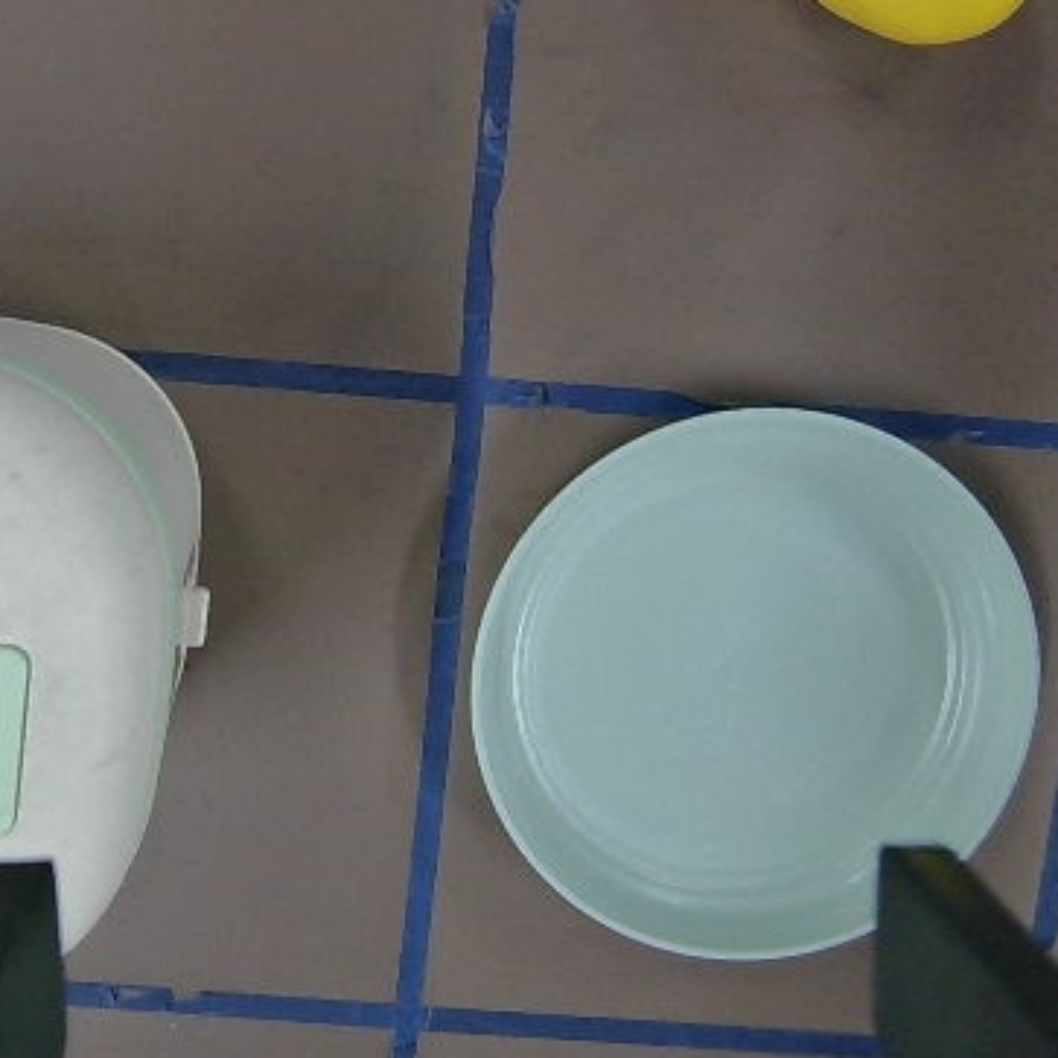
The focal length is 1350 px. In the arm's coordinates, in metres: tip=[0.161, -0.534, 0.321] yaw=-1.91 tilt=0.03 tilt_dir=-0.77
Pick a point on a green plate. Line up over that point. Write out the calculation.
Green plate: at (756, 648)
Where the gripper would land: (384, 497)
Error right in the picture ≈ 0.134 m
Error up in the picture ≈ -0.057 m
Picture right, in the arm's axes = (cos(yaw), sin(yaw)) = (cos(-1.91), sin(-1.91)) = (-0.333, -0.943)
Picture up, in the arm's axes = (-sin(yaw), cos(yaw)) = (0.943, -0.333)
Move = error right * picture right + error up * picture up = 0.134 * (-0.333, -0.943) + (-0.057) * (0.943, -0.333) = (-0.098, -0.107) m
Goal = tip + move = (0.161, -0.534) + (-0.098, -0.107) = (0.063, -0.641) m
Length of the move = sqrt((-0.098)^2 + (-0.107)^2) = 0.145 m
Lined up before the move (within 0.02 m)? 0.145 >= 0.02, so no
